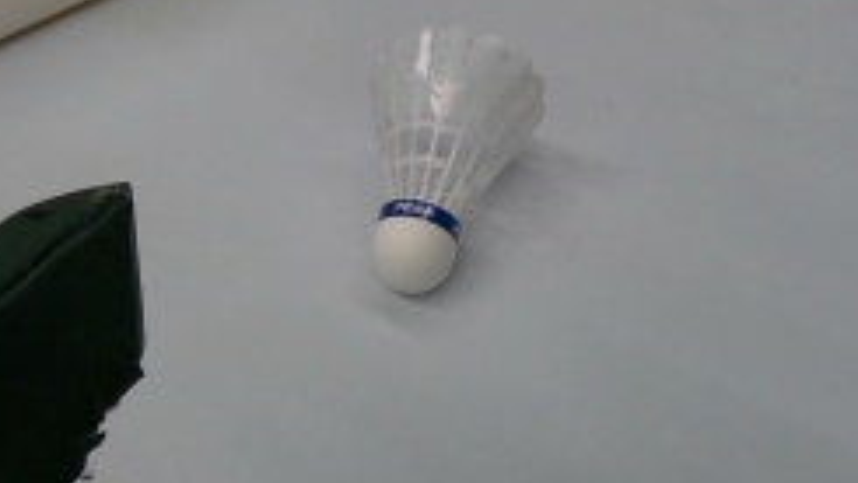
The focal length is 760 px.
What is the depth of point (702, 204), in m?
0.25
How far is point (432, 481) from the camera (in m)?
0.18
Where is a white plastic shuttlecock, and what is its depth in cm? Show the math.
Pixel: (457, 89)
Edges: (457, 29), (457, 250)
Apparent span = 250 - 29 = 221 px
Real span ≈ 7.0 cm
Distance from the camera = focal length * real span / apparent span = 760 * 7.0 / 221 = 24.1 cm
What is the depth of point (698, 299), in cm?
21.7
